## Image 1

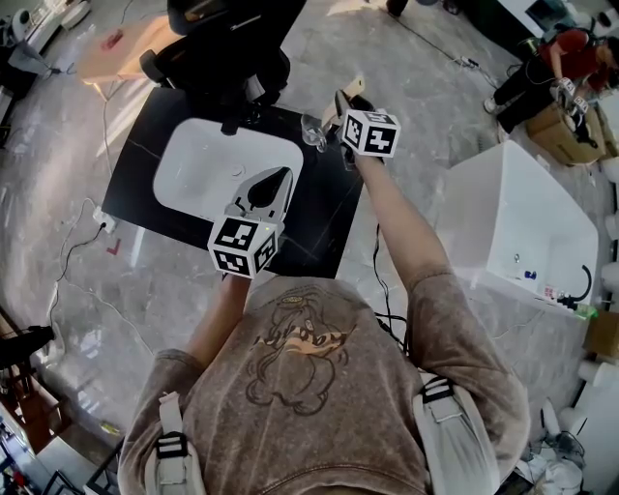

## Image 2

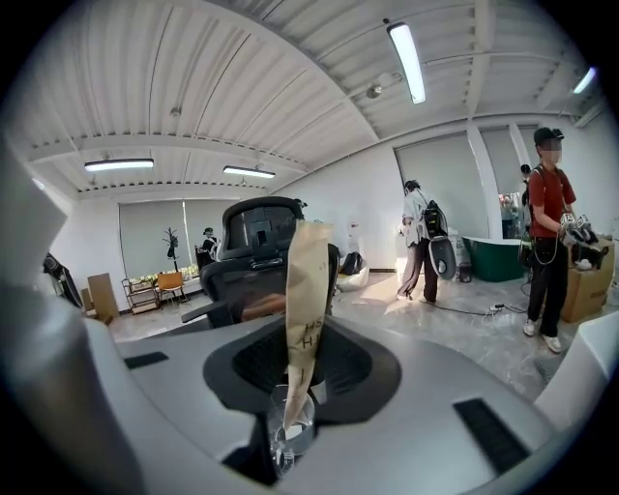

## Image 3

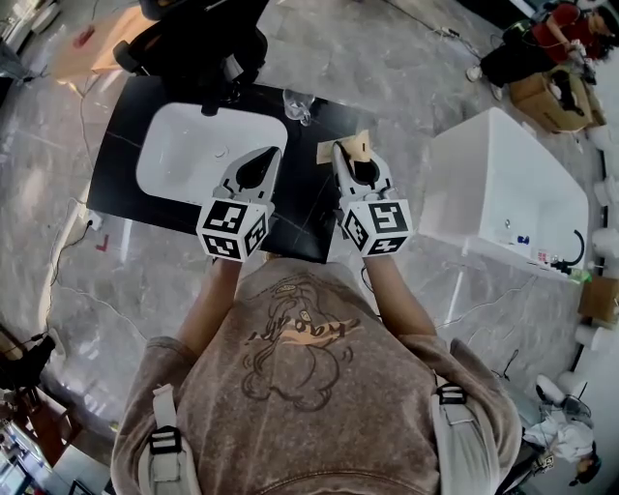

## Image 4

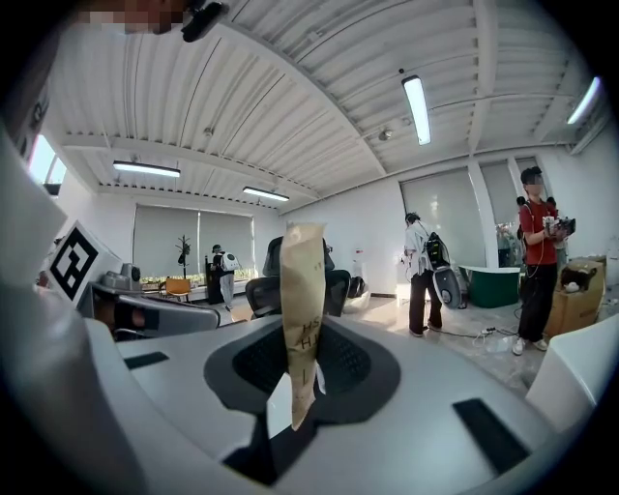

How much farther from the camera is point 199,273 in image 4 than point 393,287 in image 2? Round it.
1.2 meters.

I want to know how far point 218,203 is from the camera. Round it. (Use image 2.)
Approximately 3.7 meters.

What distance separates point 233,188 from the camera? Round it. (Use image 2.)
Approximately 3.8 meters.

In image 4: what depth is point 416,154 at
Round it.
Approximately 2.3 meters.

